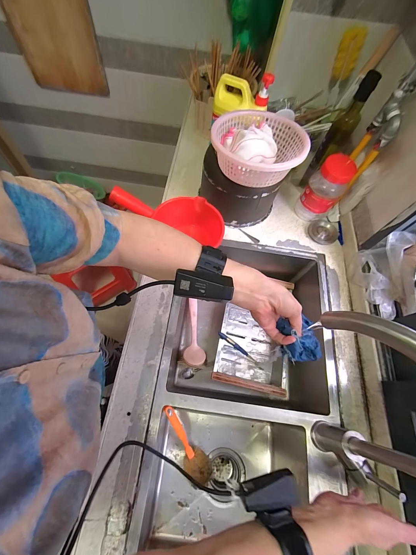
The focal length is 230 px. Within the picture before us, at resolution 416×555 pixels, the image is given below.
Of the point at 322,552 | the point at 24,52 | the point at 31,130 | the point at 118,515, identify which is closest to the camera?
the point at 322,552

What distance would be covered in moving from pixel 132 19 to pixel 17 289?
48.69 inches

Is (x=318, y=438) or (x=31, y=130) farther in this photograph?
(x=31, y=130)

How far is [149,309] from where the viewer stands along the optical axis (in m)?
0.554

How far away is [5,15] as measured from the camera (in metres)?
0.861

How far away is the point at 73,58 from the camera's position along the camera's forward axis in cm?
96.0

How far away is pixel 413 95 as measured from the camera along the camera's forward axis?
20.28 inches

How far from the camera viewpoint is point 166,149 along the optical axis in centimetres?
125.3

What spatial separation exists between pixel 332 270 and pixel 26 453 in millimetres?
712

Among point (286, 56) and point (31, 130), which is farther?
point (31, 130)

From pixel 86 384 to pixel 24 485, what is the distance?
0.160 meters

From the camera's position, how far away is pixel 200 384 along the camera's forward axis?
66.6 centimetres

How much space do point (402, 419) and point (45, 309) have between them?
600 millimetres

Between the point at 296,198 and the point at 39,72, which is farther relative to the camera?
the point at 39,72

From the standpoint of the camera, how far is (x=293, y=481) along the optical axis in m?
0.290

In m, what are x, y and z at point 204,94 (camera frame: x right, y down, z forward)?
(-0.016, -0.584, 0.774)

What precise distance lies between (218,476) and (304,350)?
1.650 ft

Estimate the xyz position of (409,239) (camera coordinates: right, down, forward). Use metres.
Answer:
(0.443, -0.080, 0.550)

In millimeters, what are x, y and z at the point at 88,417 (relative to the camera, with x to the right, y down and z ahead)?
(-155, 181, 281)

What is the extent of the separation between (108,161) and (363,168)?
1303 mm

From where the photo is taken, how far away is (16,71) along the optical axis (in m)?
0.991

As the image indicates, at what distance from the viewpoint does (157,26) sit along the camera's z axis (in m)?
0.933

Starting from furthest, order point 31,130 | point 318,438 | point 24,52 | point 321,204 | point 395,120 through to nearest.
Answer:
point 31,130
point 24,52
point 321,204
point 395,120
point 318,438
